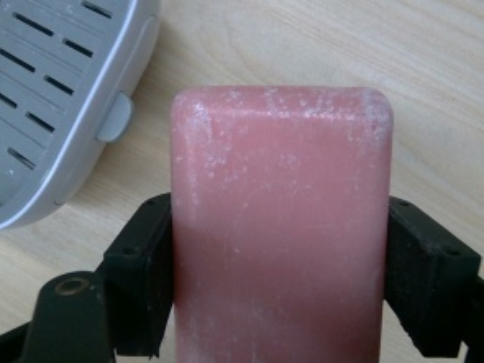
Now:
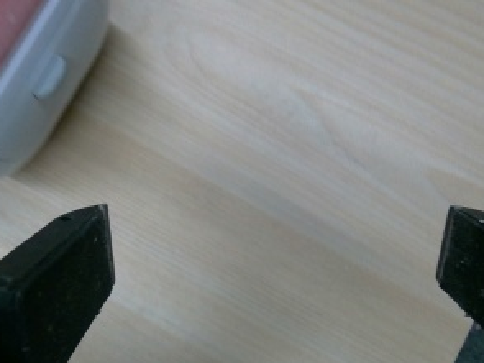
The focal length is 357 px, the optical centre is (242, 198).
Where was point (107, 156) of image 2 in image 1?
[140, 164]
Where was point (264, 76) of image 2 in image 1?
[317, 63]
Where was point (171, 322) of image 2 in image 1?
hidden
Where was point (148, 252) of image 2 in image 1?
hidden
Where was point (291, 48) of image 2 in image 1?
[349, 26]
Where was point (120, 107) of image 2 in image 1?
[151, 107]
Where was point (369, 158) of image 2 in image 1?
[441, 159]
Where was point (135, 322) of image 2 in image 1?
hidden
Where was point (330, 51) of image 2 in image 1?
[397, 28]
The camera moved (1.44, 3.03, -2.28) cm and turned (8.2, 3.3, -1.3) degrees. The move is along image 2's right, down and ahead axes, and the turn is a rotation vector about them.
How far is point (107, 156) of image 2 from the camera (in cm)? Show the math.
Match in image 1: (140, 164)
Lens distortion: small
Corrected for the turn = (140, 164) rotated by (-8.2, -3.3, 1.3) degrees = (118, 212)
Parallax in y = 212 - 156 = 56 px
Pixels from centre = 212 - 198 = 14 px
Depth = (focal length * move down - pixels from centre * move ahead) / parallax = (357 * 3.03 - 14 * (-2.28)) / 56 = (1081.71 - (-31.92)) / 56 = 1113.63 / 56 = 19.9 cm
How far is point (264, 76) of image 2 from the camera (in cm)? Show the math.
Match in image 1: (317, 63)
Lens distortion: small
Corrected for the turn = (317, 63) rotated by (-8.2, -3.3, 1.3) degrees = (295, 121)
Parallax in y = 121 - 76 = 45 px
Pixels from centre = 121 - 198 = -77 px
Depth = (focal length * move down - pixels from centre * move ahead) / parallax = (357 * 3.03 - (-77) * (-2.28)) / 45 = (1081.71 - 175.56) / 45 = 906.15 / 45 = 20.1 cm
